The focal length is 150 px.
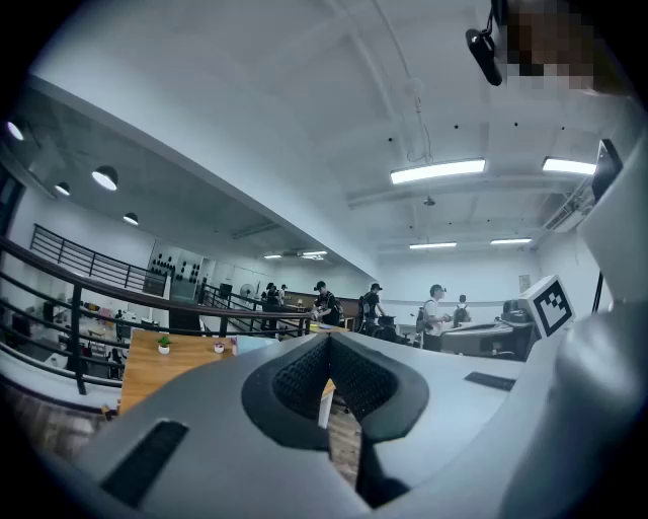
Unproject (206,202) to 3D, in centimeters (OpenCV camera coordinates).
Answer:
(-338.7, -159.9, 356.1)

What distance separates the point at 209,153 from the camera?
102.7 cm

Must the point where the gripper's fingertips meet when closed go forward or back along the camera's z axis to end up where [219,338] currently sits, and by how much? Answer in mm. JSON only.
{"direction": "forward", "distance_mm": 943}

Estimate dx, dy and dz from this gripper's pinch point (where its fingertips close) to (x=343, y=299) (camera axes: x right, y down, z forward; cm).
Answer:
(65.9, 143.8, 530.1)

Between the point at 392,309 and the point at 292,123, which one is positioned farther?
the point at 392,309

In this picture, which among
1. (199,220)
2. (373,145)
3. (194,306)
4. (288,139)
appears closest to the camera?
(194,306)

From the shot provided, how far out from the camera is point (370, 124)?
178.5cm

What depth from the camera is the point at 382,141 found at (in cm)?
200.9

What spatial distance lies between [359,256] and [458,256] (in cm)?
345.9

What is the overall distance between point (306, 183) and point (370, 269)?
10.408 feet

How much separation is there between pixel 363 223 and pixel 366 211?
548 millimetres

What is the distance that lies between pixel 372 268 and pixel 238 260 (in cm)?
502.4

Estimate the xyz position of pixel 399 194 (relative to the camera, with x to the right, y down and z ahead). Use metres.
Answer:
(1.505, -1.309, 2.802)

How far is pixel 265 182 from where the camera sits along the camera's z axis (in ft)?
5.28

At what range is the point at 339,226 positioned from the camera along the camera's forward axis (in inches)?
121.25

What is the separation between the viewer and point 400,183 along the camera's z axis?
2630mm

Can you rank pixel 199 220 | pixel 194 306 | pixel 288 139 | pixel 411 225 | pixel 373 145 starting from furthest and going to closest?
pixel 199 220 > pixel 411 225 > pixel 373 145 > pixel 288 139 > pixel 194 306

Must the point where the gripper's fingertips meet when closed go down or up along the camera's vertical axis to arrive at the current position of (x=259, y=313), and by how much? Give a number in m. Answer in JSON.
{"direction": "down", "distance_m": 0.551}

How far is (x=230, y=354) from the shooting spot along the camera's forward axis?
2.747ft

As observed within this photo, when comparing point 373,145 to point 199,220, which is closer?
point 373,145

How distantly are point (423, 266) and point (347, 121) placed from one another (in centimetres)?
464.6

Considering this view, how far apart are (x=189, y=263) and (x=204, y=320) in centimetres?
260.2

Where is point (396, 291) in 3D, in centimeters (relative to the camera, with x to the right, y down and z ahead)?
(236.3, 110.0, 476.7)

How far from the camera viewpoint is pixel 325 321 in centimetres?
292.3

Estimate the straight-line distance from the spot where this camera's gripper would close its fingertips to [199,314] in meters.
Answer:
1.49

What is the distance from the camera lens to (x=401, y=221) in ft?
12.41

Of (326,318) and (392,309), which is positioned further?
(392,309)
